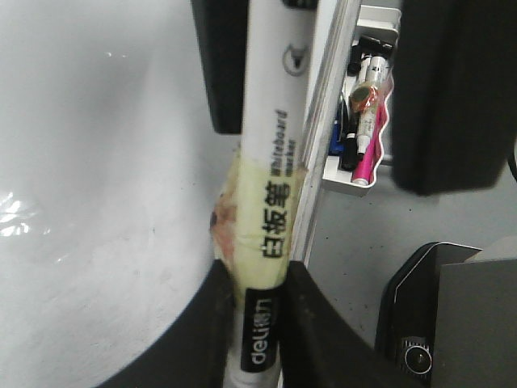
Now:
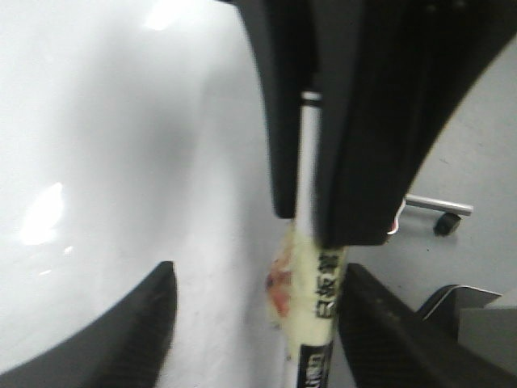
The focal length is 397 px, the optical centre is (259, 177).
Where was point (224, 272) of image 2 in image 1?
[171, 224]
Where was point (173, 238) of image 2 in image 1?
[103, 185]
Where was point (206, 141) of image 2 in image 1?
[143, 70]
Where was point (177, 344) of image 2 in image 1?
[110, 309]
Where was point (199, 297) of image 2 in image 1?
[139, 253]
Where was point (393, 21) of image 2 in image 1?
out of view
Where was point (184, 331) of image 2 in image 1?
[121, 293]
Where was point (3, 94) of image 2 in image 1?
out of view
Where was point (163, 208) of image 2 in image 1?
[88, 148]
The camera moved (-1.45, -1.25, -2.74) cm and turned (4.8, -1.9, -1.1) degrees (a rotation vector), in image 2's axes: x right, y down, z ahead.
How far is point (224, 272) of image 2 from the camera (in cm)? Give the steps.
Match in image 1: (171, 224)
Lens distortion: small
Corrected for the turn = (171, 224) rotated by (-4.8, 1.9, 1.1) degrees = (182, 256)
Parallax in x = 182 - 224 = -42 px
Pixels from centre = 182 - 259 = -77 px
Depth = (focal length · move right - pixels from centre · move ahead) / parallax = (397 · (-1.45) - (-77) · (-2.74)) / (-42) = (-575.65 - 210.98) / (-42) = -786.63 / (-42) = 18.7 cm
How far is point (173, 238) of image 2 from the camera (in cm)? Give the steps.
Match in image 1: (103, 185)
Lens distortion: small
Corrected for the turn = (103, 185) rotated by (-4.8, 1.9, 1.1) degrees = (117, 215)
Parallax in x = 117 - 173 = -56 px
Pixels from centre = 117 - 259 = -142 px
Depth = (focal length · move right - pixels from centre · move ahead) / parallax = (397 · (-1.45) - (-142) · (-2.74)) / (-56) = (-575.65 - 389.08) / (-56) = -964.73 / (-56) = 17.2 cm
